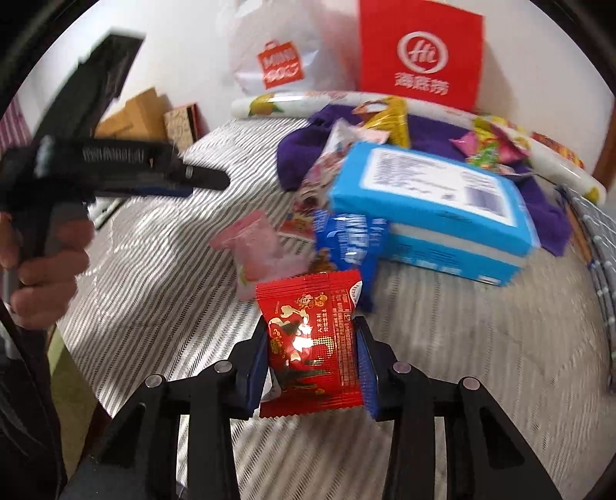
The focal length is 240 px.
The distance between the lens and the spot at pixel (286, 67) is 340 mm.
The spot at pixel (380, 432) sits 105 mm from the camera.
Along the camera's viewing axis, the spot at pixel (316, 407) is 94 mm out.
